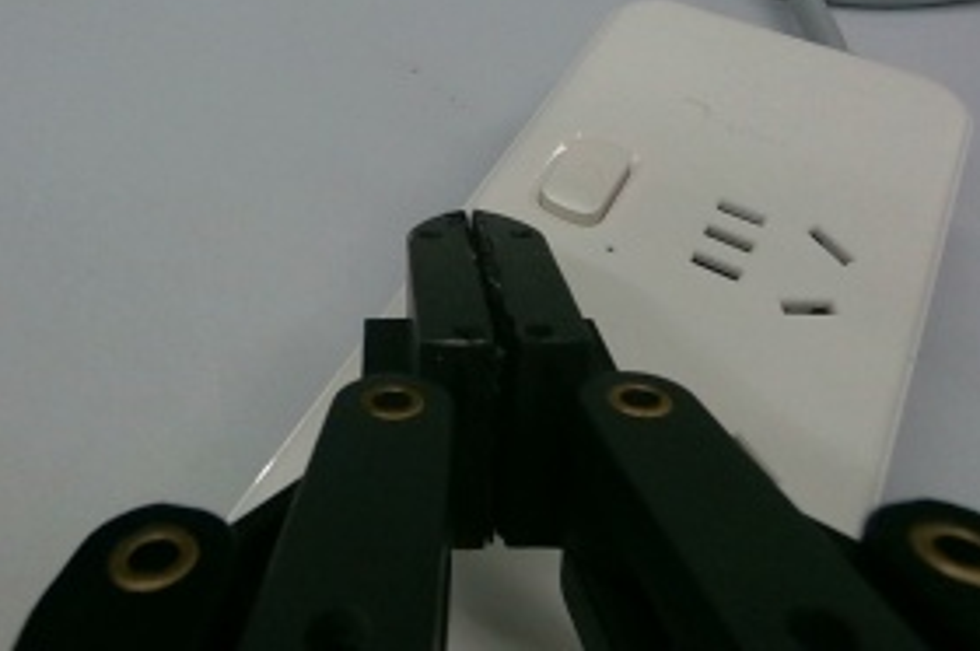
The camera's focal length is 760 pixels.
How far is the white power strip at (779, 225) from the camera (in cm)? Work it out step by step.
Physical size ≈ 7.4 cm
Edges: (577, 66), (918, 335)
Apparent size = √((918 − 577)² + (335 − 66)²) = 434 px
Distance from the camera = focal length × physical size / apparent size = 760 × 7.4 / 434 = 13.0 cm
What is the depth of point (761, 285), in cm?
11.7
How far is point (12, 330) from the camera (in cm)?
15.0
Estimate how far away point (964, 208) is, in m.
0.16
